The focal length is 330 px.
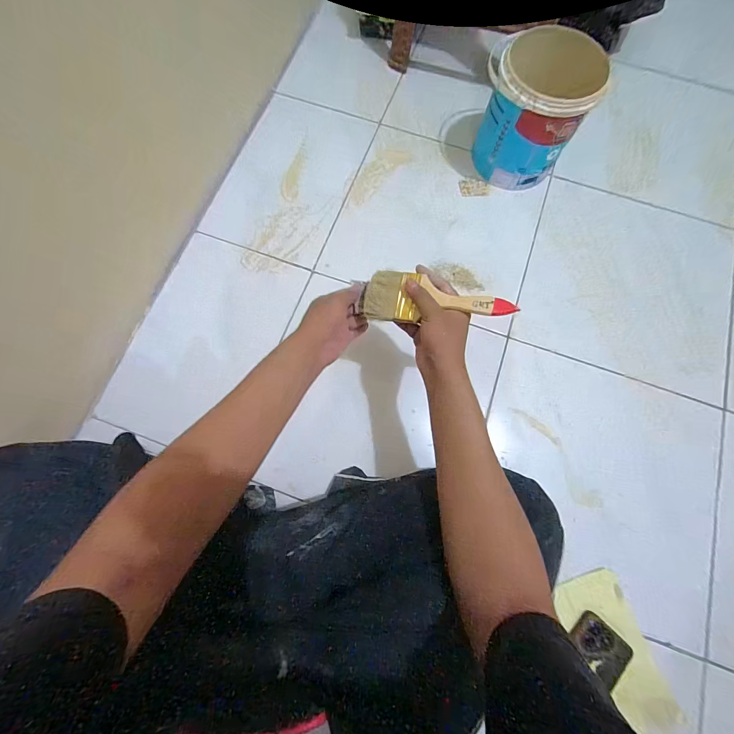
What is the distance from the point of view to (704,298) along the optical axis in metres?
0.633

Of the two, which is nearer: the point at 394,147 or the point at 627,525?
the point at 627,525

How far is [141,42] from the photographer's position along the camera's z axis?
543 millimetres

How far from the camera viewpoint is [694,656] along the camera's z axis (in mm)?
500

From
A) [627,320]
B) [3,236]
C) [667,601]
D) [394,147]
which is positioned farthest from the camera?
[394,147]

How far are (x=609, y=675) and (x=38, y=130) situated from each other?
1.085 metres

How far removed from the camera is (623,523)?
0.569 metres

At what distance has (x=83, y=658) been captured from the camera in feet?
0.743

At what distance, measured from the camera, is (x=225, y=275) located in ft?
2.140

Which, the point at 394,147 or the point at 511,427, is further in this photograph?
the point at 394,147

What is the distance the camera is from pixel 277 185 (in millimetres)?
699

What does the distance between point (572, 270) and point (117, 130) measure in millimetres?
853

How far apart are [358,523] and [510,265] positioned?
1.836 feet

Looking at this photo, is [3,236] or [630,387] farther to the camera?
[630,387]

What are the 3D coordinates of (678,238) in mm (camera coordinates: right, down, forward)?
(644, -266, 687)

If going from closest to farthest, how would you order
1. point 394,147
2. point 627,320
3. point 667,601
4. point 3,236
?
point 3,236 < point 667,601 < point 627,320 < point 394,147

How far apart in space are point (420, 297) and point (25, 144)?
537 mm

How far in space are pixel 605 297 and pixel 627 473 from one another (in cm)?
33.3

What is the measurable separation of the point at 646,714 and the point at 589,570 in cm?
17.9

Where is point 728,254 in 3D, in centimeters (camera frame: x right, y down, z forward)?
(74.1, -23.1, 68.2)

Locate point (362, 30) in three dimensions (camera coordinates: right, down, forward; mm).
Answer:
(-11, -805, 794)

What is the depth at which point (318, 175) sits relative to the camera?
705 mm

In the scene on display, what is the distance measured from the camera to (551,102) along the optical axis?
532 millimetres
